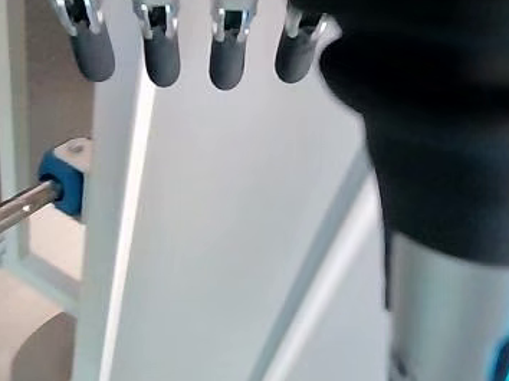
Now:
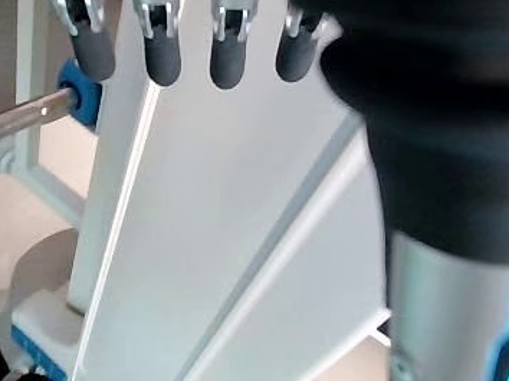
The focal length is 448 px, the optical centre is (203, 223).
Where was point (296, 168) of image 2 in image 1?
[303, 233]
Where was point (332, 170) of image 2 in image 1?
[345, 231]
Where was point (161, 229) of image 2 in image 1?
[161, 316]
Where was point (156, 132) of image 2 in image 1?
[142, 212]
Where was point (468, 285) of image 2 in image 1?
on the gripper
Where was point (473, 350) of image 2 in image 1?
on the gripper
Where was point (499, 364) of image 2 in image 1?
on the gripper
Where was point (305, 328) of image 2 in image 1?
out of view
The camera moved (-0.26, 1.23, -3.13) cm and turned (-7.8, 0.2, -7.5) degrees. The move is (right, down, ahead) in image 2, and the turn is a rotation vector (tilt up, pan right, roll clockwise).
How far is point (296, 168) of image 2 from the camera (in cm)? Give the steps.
In image 1: (303, 233)
Lens distortion: small
Corrected for the turn = (303, 233) rotated by (7.8, -0.2, 7.5) degrees = (304, 185)
Shift in y = 185 - 168 = 17 px
Pixels from centre = 185 - 223 = -38 px
Depth = (focal length × move down - pixels from centre × move ahead) / shift = (448 × 1.23 - (-38) × (-3.13)) / 17 = (551.04 - 118.94) / 17 = 432.1 / 17 = 25.4 cm
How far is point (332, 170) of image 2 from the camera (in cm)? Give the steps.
In image 1: (345, 231)
Lens distortion: small
Corrected for the turn = (345, 231) rotated by (7.8, -0.2, 7.5) degrees = (346, 188)
Shift in y = 188 - 170 = 18 px
Pixels from centre = 188 - 223 = -35 px
Depth = (focal length × move down - pixels from centre × move ahead) / shift = (448 × 1.23 - (-35) × (-3.13)) / 18 = (551.04 - 109.55) / 18 = 441.49 / 18 = 24.5 cm
